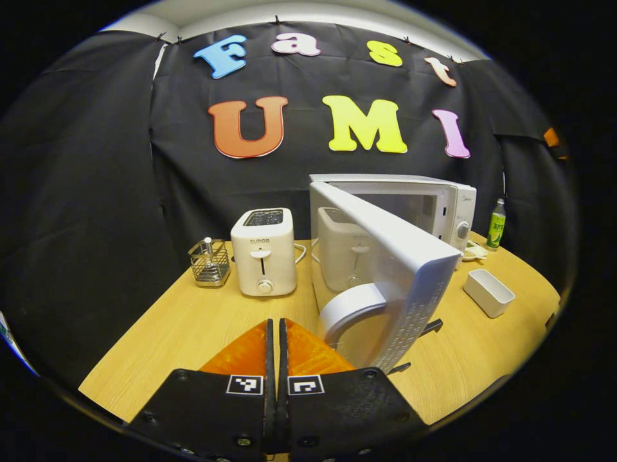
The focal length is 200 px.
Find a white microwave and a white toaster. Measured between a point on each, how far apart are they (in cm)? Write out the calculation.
White microwave: at (429, 201), depth ~ 38.4 cm
White toaster: at (264, 226), depth ~ 36.6 cm
Difference across the image ~ 38.7 cm
Depth difference = 38.4 - 36.6 = 1.8 cm
Distance = sqrt(difference across the image**2 + depth difference**2) = sqrt(38.7**2 + 1.8**2) = 38.7 cm
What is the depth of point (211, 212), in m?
0.722
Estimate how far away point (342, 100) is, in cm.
62.0
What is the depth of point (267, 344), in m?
0.105
